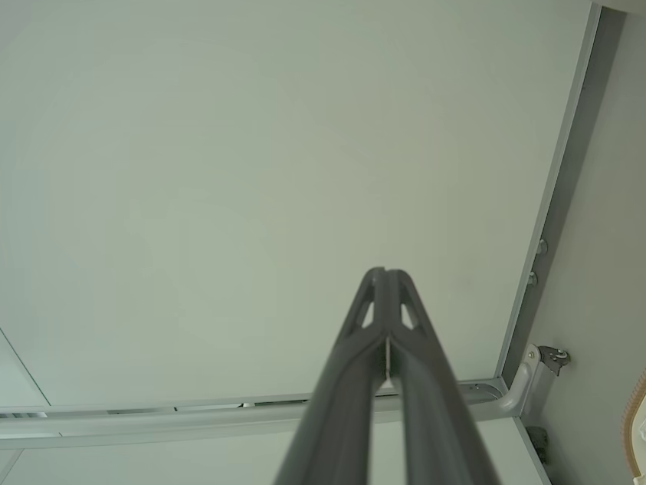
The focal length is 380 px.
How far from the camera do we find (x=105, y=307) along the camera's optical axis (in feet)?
2.762

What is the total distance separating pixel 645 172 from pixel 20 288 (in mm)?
1159

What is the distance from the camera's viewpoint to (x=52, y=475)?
2.655 ft

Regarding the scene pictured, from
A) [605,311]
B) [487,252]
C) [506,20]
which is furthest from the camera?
[487,252]

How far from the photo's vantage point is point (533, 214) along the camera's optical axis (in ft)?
2.354

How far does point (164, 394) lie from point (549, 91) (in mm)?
1076

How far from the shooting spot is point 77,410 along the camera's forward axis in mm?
999

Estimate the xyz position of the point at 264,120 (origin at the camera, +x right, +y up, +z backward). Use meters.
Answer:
(-0.095, 0.204, -0.651)

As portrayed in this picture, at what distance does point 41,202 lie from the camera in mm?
721

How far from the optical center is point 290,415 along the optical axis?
890 millimetres

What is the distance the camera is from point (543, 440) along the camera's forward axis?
2.702 ft

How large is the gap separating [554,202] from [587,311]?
0.250 m

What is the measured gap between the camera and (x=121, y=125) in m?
0.655

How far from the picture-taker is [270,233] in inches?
29.55

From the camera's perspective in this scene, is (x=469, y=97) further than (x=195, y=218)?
No

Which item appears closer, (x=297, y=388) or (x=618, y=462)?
(x=618, y=462)

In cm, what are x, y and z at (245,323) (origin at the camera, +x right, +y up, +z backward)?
(-16.7, -17.9, -85.6)

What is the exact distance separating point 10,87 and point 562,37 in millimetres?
874

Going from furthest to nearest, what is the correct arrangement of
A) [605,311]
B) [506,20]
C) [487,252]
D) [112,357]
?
[112,357] → [487,252] → [605,311] → [506,20]

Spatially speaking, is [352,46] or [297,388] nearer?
[352,46]

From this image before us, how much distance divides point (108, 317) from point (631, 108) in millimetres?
1074

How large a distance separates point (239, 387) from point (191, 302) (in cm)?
27.1

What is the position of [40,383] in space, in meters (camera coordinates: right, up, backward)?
(-0.663, -0.333, -0.956)
